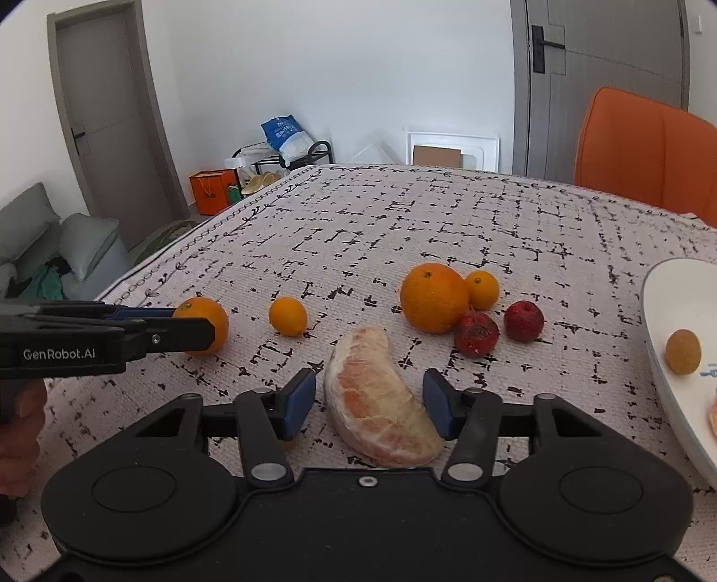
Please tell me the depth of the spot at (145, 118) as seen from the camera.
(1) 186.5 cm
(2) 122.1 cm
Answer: 1
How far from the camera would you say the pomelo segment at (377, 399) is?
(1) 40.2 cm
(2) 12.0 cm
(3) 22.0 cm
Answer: 2
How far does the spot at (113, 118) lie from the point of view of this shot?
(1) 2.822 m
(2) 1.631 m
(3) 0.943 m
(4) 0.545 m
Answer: 2
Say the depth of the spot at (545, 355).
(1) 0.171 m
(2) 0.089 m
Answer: 1
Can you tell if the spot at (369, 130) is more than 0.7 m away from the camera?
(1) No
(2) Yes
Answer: 2
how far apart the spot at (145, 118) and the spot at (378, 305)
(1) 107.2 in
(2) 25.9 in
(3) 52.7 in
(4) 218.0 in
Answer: 1
